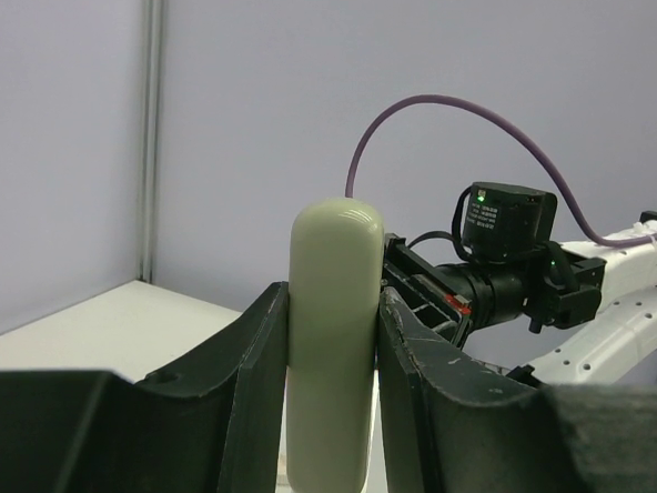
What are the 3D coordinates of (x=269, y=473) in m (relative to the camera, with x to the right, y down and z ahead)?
(-0.014, 0.055, 0.105)

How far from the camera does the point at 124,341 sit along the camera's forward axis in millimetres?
702

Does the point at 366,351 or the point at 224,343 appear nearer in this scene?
the point at 224,343

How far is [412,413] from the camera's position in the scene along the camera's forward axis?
0.245ft

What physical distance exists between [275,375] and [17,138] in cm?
73.1

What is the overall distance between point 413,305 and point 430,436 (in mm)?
244

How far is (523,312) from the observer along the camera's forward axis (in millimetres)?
378

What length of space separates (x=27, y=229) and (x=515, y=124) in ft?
2.656

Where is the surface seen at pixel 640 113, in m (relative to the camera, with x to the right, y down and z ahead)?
(0.465, -0.197, 0.636)

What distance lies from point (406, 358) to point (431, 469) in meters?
0.025

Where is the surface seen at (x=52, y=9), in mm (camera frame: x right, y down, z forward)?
(-422, -363, 651)

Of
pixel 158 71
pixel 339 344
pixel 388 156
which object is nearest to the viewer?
pixel 339 344

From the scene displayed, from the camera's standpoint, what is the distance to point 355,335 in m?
0.128

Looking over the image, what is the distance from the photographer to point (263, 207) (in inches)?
34.03

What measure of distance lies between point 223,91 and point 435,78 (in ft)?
1.317

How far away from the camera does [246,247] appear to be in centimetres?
89.6

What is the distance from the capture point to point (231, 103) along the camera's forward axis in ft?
2.743

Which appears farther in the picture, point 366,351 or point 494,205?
point 494,205

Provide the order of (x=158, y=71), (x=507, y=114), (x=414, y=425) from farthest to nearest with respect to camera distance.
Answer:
1. (x=158, y=71)
2. (x=507, y=114)
3. (x=414, y=425)

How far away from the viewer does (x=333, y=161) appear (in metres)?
0.798

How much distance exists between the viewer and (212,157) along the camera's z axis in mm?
876

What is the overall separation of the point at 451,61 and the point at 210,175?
0.505 metres

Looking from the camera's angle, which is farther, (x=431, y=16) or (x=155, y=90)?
(x=155, y=90)
